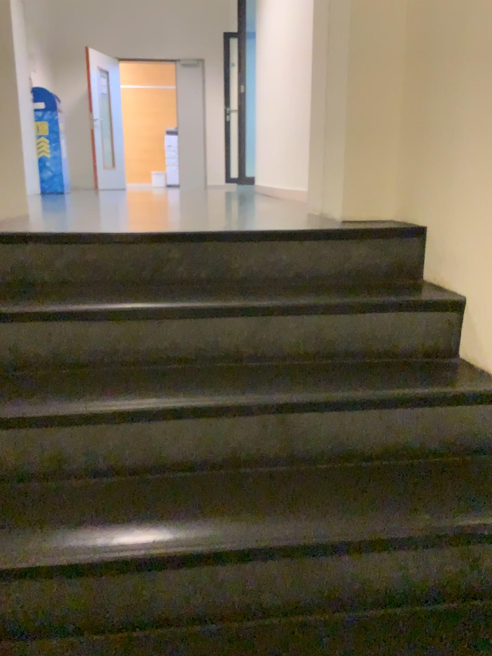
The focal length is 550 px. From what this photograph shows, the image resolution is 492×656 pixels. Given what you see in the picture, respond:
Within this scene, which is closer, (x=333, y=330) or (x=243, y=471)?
(x=243, y=471)

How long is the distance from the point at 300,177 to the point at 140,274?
2.55 metres

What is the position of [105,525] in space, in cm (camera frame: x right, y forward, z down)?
(-27, 106, 39)

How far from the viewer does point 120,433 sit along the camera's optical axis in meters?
1.21

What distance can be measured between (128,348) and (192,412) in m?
0.31

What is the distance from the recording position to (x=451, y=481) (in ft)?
4.06

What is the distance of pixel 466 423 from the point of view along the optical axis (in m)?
1.30

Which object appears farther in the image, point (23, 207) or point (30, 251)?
point (23, 207)

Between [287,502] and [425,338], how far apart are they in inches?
25.2

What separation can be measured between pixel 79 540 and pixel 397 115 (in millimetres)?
1598

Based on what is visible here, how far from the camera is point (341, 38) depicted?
193 centimetres

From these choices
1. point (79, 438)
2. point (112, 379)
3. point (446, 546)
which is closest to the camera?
point (446, 546)

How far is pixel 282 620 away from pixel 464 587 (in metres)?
0.36

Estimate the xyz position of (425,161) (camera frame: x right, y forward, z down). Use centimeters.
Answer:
(55, 168, -49)

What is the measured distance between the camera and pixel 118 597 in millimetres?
1005

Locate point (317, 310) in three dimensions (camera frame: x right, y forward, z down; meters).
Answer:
(0.20, 1.49, -0.03)

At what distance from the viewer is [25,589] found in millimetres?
994

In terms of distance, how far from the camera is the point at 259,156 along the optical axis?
414cm

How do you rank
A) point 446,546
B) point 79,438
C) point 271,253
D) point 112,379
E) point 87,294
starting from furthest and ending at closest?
point 271,253, point 87,294, point 112,379, point 79,438, point 446,546

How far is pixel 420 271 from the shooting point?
174 cm

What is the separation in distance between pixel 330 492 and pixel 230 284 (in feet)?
2.29

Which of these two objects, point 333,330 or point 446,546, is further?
point 333,330

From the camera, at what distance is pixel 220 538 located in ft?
3.37
